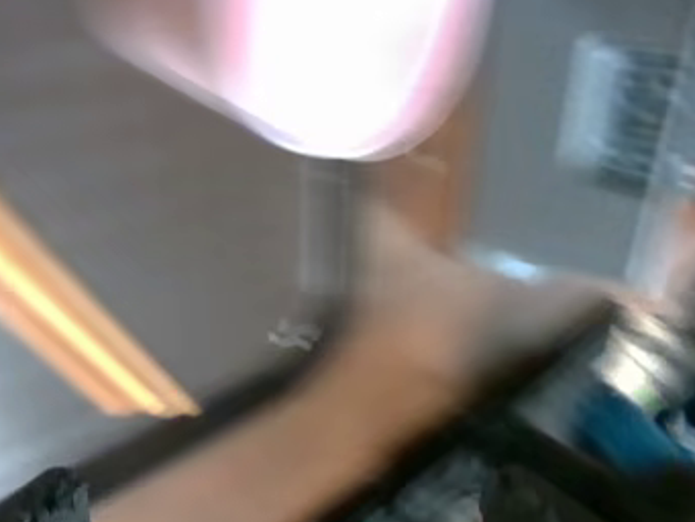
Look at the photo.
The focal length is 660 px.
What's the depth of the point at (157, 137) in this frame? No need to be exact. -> 22 centimetres.
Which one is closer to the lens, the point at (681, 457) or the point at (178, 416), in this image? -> The point at (178, 416).
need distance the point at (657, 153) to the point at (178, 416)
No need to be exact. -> 23 centimetres.
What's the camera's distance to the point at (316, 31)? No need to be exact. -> 15 centimetres.
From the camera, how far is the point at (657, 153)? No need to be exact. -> 30 centimetres.
